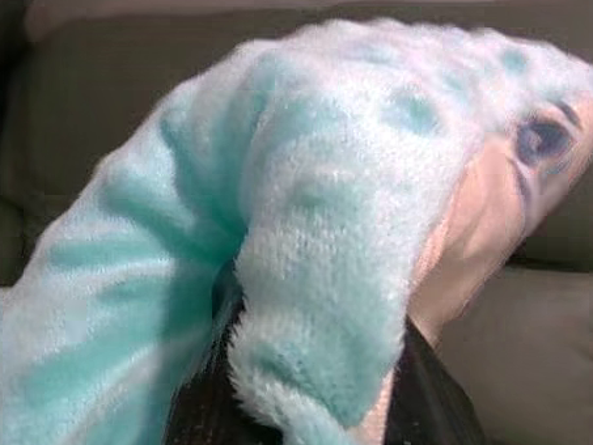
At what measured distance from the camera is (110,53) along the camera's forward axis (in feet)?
2.859

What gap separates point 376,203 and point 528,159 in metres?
0.098

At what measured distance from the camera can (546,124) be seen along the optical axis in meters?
0.155

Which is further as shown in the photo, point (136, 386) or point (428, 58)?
point (428, 58)

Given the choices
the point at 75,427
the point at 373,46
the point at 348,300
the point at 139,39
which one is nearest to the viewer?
the point at 348,300

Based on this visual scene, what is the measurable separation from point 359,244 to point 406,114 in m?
0.029

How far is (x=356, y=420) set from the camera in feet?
0.198

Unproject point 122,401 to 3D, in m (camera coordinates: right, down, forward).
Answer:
(-0.030, 0.031, 0.089)

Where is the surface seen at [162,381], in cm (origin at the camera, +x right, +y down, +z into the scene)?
(-2.4, 2.9, 9.4)

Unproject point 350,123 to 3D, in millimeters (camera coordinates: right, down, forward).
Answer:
(7, -14, 74)

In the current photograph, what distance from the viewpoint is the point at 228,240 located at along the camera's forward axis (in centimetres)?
10.9

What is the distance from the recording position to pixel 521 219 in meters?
0.148

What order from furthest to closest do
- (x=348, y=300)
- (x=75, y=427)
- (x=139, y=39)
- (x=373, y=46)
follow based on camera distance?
(x=139, y=39) > (x=373, y=46) > (x=75, y=427) > (x=348, y=300)

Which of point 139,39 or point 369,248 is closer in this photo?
point 369,248

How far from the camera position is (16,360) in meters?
0.093

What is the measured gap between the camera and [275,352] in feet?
0.196

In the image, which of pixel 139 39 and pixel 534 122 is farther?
pixel 139 39

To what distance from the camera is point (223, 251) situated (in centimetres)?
11.0

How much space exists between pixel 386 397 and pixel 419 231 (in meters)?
0.021

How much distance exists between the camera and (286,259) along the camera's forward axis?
0.064 metres

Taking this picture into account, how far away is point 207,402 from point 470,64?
12.0cm

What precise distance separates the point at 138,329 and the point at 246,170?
0.124 feet
